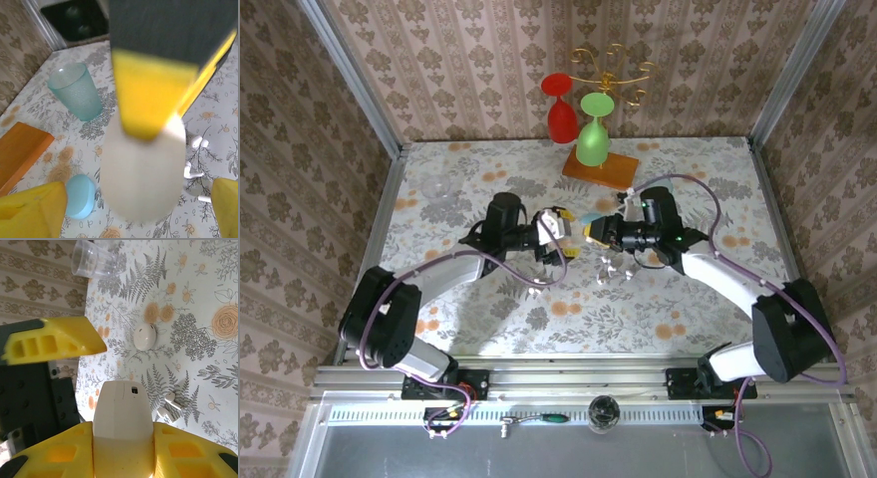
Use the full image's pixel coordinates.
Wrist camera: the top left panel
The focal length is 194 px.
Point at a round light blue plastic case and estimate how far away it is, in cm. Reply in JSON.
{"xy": [80, 196], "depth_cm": 25.9}
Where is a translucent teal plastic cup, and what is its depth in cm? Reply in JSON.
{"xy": [76, 92], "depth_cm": 33.0}
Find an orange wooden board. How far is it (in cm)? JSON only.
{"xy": [9, 157], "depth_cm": 36.6}
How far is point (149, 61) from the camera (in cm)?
7.1
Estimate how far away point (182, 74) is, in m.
0.069
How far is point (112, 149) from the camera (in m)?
0.092
